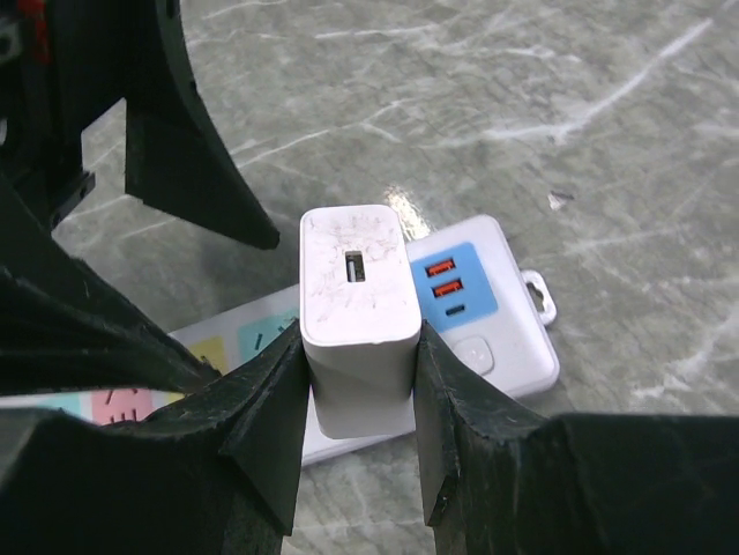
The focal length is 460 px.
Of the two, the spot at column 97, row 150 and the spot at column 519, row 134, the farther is the spot at column 97, row 150.
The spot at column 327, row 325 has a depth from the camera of 116 millimetres.
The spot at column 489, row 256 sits 195 millimetres from the camera.
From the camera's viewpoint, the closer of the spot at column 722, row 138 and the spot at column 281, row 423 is the spot at column 281, row 423.
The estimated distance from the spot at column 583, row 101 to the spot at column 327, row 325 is 204 millimetres.
